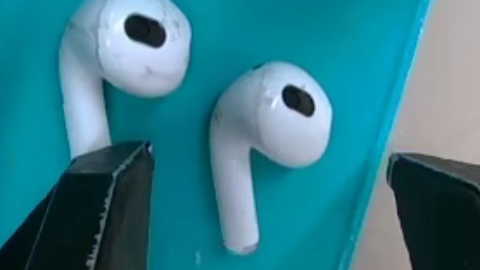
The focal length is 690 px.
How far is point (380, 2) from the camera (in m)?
0.11
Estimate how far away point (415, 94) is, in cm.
11.8
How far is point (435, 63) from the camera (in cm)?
11.8
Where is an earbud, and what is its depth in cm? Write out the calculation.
Location: (126, 37)
Edges: (64, 99), (175, 6)
Size in pixels = √((175 − 64)² + (99 − 6)²) = 145 px
Actual size ≈ 2.1 cm
Depth = focal length × actual size ÷ size in pixels = 690 × 2.1 ÷ 145 = 10.0 cm
